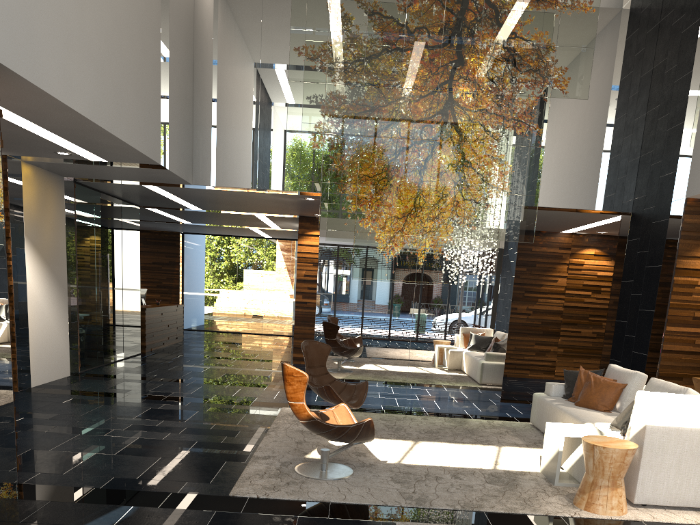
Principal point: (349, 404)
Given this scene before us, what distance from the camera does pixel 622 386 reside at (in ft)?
20.0

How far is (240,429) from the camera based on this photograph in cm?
620

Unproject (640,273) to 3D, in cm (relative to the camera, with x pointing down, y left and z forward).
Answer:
(-174, -388, 787)

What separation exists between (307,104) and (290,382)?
14.1 ft

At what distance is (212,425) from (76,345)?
3.88 meters

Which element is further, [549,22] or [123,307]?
[123,307]

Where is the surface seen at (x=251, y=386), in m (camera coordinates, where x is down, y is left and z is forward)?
(-0.26, 1.47, 8.79)

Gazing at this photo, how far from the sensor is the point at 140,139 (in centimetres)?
620

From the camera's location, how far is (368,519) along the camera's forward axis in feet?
13.1

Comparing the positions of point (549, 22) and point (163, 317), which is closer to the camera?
point (549, 22)

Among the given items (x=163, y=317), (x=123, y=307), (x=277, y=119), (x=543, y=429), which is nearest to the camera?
(x=543, y=429)

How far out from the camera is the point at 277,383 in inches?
361

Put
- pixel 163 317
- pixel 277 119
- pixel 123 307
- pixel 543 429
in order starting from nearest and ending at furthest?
pixel 543 429, pixel 277 119, pixel 123 307, pixel 163 317

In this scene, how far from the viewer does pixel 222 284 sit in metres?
17.4

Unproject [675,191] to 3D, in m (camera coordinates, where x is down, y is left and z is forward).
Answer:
(-2.57, -3.93, 7.11)

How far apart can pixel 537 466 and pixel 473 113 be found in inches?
175

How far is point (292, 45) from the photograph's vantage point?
23.0ft

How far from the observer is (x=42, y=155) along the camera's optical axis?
675cm

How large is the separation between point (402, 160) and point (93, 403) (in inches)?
187

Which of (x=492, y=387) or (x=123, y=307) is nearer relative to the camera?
(x=492, y=387)

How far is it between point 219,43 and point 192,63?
1.47ft

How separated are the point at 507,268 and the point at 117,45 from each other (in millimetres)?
5453

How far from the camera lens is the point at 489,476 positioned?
201 inches
